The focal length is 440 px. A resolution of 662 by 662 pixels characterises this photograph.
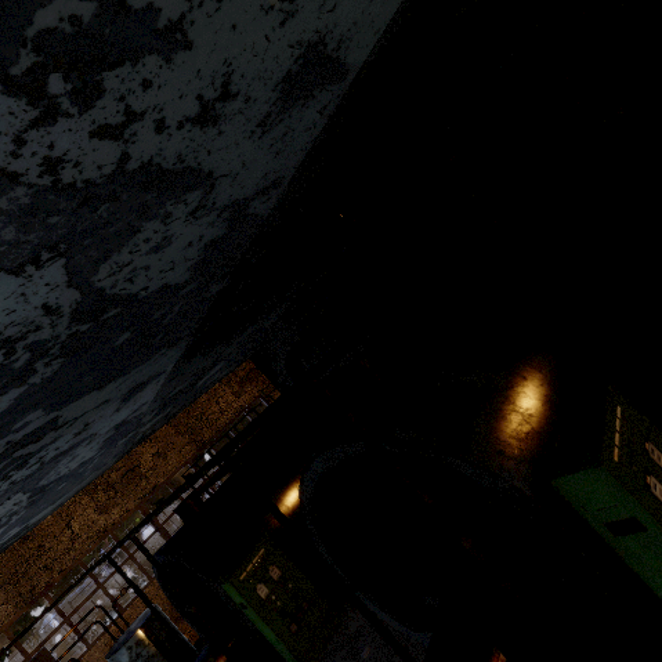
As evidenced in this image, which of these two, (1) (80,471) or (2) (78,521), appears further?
(2) (78,521)

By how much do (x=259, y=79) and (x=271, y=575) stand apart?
30.5 feet

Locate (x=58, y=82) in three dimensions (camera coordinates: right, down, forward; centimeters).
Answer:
(-167, -152, 257)

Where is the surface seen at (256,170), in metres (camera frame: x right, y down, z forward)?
(-1.01, -2.10, 5.74)

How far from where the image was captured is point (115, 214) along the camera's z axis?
4.07m

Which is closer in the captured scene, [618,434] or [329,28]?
[618,434]

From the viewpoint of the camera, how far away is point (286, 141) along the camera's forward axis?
577cm

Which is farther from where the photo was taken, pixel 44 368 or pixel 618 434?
pixel 44 368

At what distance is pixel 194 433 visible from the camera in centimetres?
1962

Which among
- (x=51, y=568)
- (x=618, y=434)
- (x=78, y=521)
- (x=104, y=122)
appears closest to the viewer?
(x=104, y=122)

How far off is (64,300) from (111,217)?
120 cm

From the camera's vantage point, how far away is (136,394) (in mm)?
10429

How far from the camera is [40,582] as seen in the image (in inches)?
545

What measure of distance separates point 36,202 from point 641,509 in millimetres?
5286

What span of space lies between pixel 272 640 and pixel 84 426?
5.99 meters

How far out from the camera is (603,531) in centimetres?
400

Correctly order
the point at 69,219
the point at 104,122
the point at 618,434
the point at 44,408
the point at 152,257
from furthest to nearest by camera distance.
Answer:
the point at 44,408 → the point at 152,257 → the point at 618,434 → the point at 69,219 → the point at 104,122

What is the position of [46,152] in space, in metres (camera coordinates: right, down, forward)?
(-1.97, -1.23, 2.89)

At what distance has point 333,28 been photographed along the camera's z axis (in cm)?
453

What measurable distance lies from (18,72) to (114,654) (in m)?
16.2

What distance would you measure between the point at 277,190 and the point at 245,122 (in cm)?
228

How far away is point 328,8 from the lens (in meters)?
4.19

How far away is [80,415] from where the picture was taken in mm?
8281
